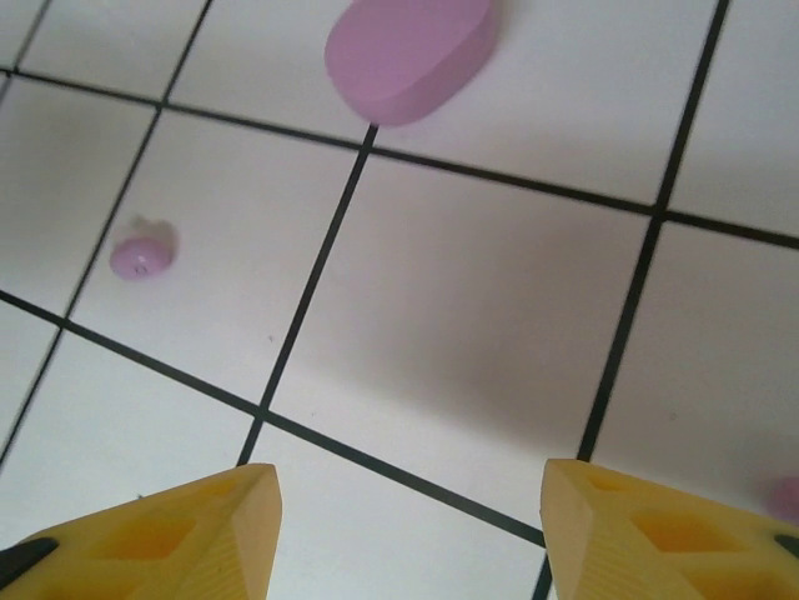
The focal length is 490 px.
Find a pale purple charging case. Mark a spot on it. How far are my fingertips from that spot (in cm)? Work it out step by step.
Where the fingertips would meet: pixel (410, 487), depth ≈ 9.3 cm
Pale purple charging case: pixel (397, 55), depth ≈ 16.2 cm
Forward = object depth − fingertip depth = 16.2 − 9.3 = 6.9 cm
Right of the fingertips ≈ -0.3 cm
Down from the fingertips ≈ -11.7 cm
Total distance = √(forward² + right² + down²) = √(6.9² + (-0.3)² + (-11.7)²) = 13.6 cm
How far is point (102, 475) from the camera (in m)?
0.178
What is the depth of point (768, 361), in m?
0.130
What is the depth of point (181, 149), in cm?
20.2
